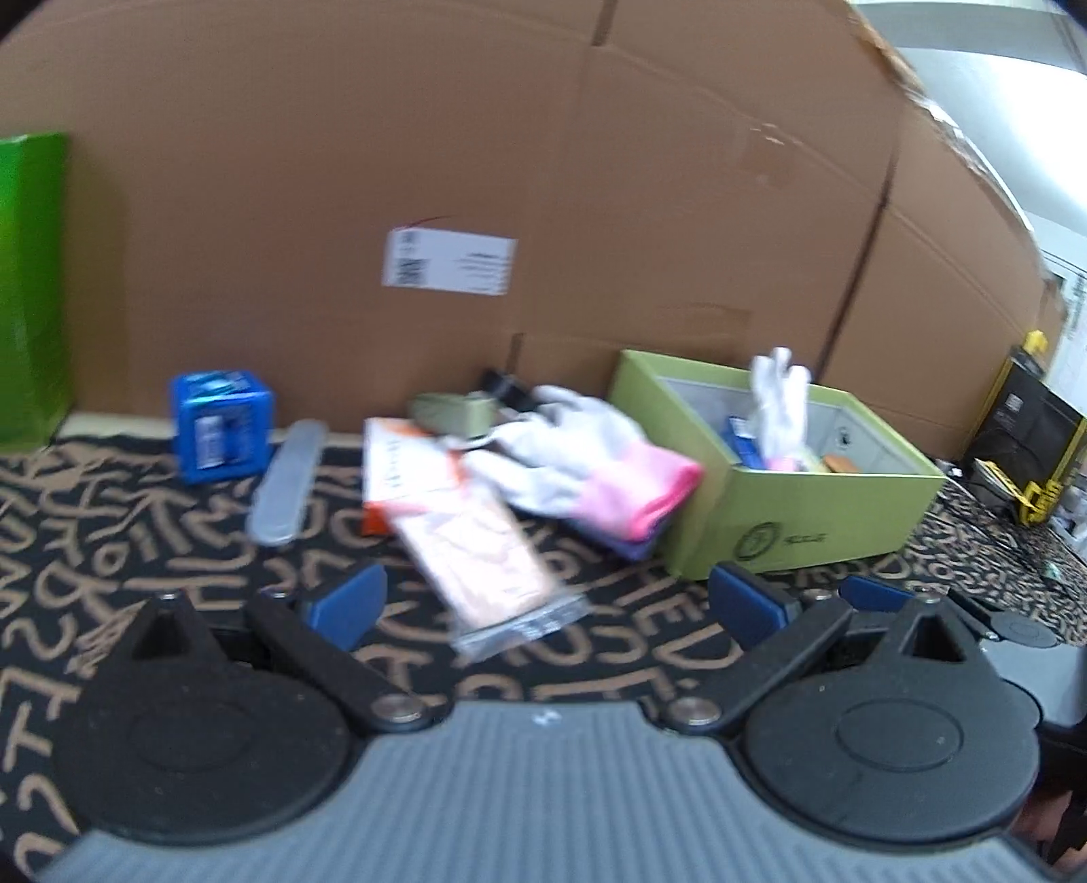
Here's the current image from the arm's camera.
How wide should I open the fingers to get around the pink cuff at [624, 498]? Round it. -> Roughly 6 cm
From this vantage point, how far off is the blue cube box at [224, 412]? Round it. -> Roughly 25 cm
